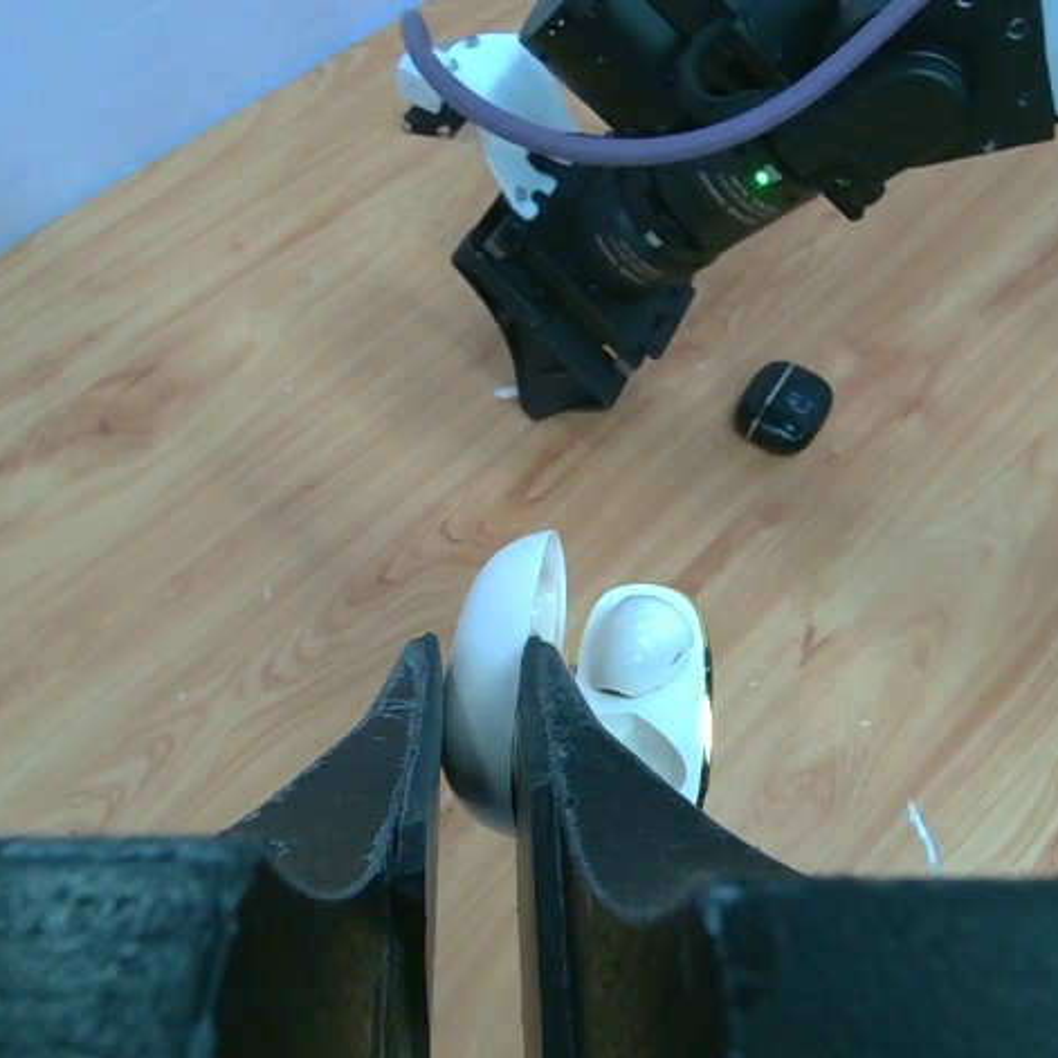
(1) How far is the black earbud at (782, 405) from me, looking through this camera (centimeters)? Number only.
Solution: 50.9
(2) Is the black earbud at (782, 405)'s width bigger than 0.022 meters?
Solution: yep
